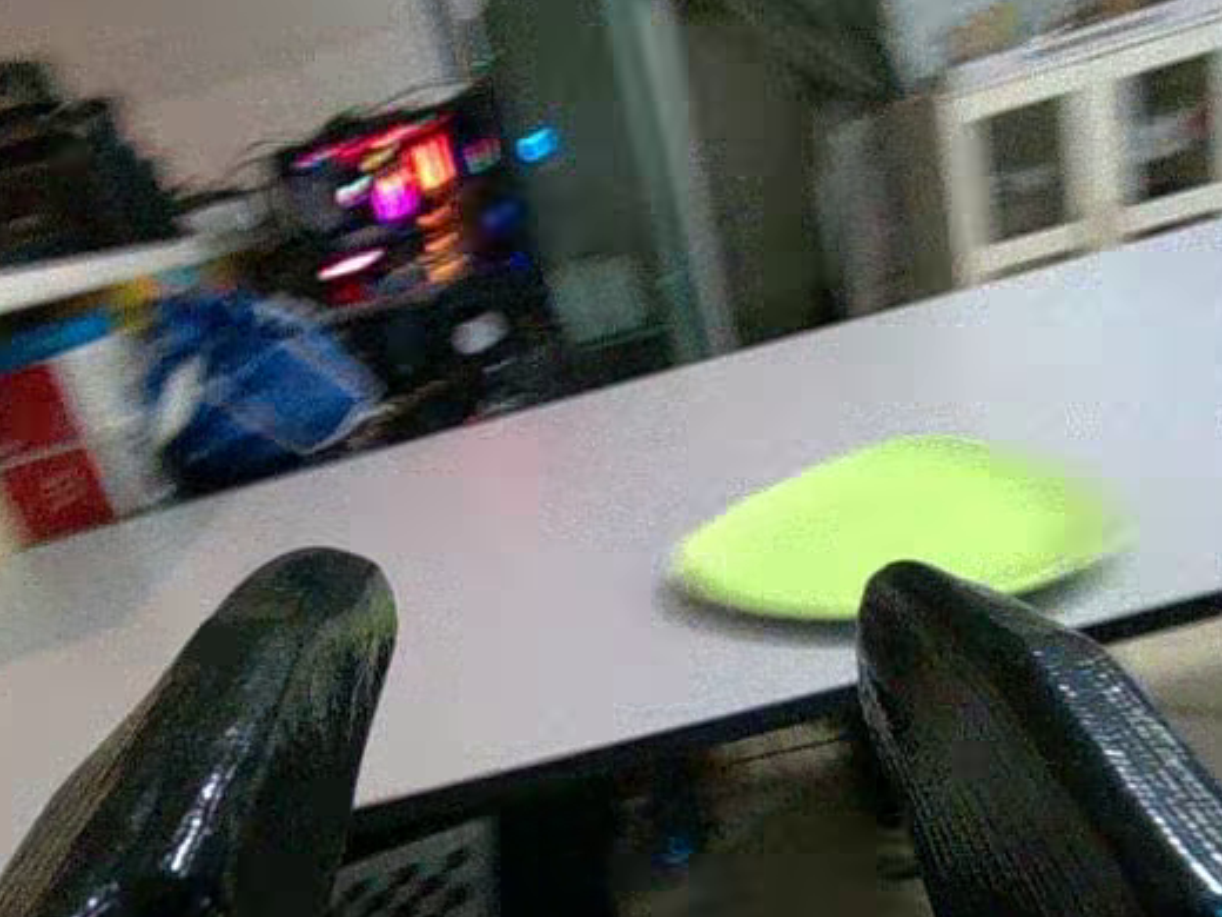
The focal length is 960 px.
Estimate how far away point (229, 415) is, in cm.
114.3
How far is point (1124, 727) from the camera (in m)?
0.068
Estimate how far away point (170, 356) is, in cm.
115.5
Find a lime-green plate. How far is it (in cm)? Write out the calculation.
Location: (750, 560)
Edge pixels: (673, 560), (1098, 494)
Apparent span = √((1098 − 673)² + (560 − 494)²) = 430 px
Actual span ≈ 21.8 cm
Distance from the camera = focal length × actual span ÷ apparent span = 960 × 21.8 ÷ 430 = 48.7 cm
